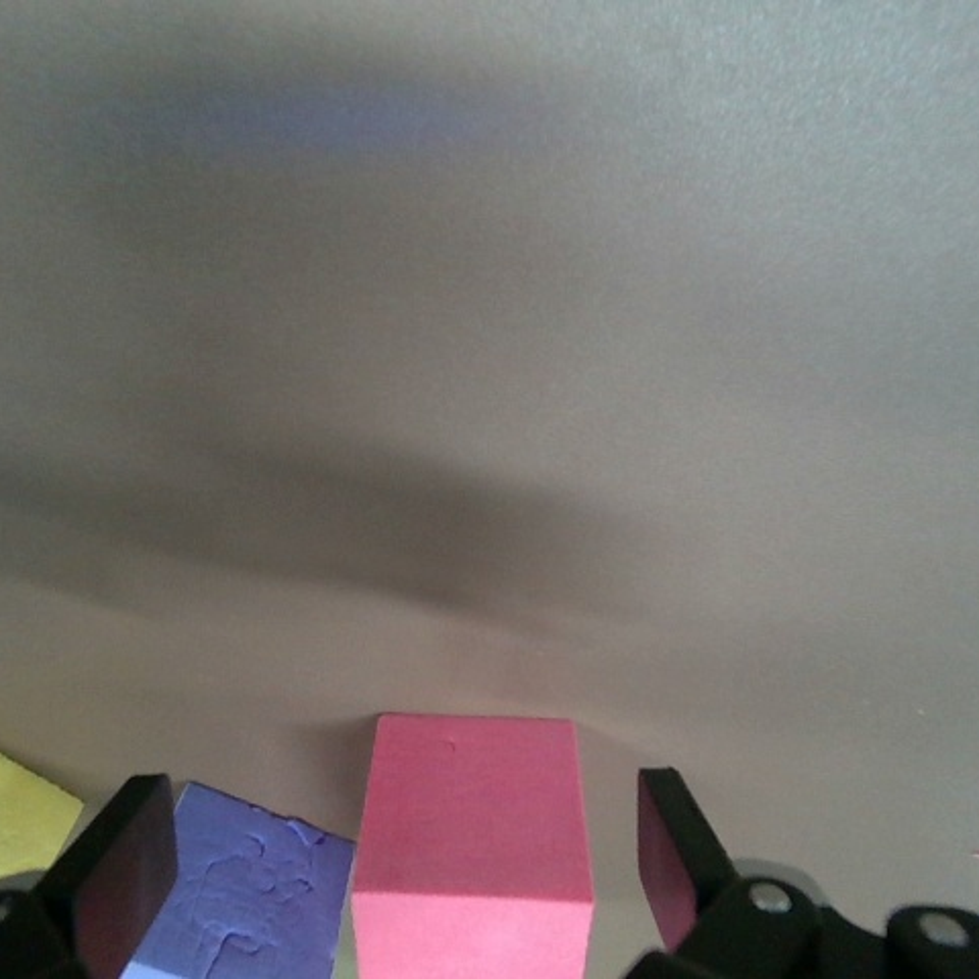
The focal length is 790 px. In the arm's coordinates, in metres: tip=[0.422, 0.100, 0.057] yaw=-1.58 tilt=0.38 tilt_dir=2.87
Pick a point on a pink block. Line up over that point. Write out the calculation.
Pink block: at (476, 855)
Going straight down, the gripper lands at: (440, 604)
Offset right in the picture ~ 0.013 m
Offset up in the picture ~ -0.045 m
Picture right, in the arm's axes = (cos(yaw), sin(yaw)) = (cos(-1.58), sin(-1.58)) = (-0.009, -1.000)
Picture up, in the arm's axes = (-sin(yaw), cos(yaw)) = (1.000, -0.009)
Move = offset right * picture right + offset up * picture up = 0.013 * (-0.009, -1.000) + (-0.045) * (1.000, -0.009) = (-0.045, -0.013) m
Target = tip + move = (0.422, 0.100) + (-0.045, -0.013) = (0.377, 0.087) m
Distance to move = sqrt((-0.045)**2 + (-0.013)**2) = 0.047 m
Lined up before moving (within 0.02 m)? 0.047 >= 0.02, so no
